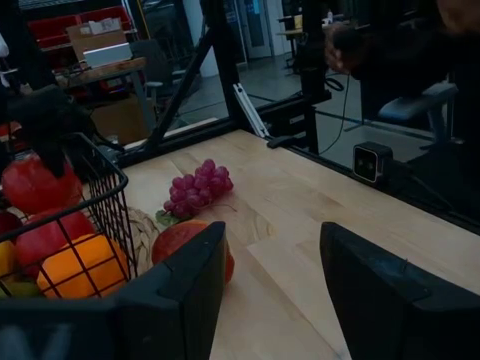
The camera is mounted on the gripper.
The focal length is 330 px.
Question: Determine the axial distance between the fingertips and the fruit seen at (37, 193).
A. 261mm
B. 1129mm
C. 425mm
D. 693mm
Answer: A. 261mm

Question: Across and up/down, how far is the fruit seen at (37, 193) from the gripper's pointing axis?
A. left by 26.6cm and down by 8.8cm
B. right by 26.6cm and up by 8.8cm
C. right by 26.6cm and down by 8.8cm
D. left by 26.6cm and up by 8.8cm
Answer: A. left by 26.6cm and down by 8.8cm

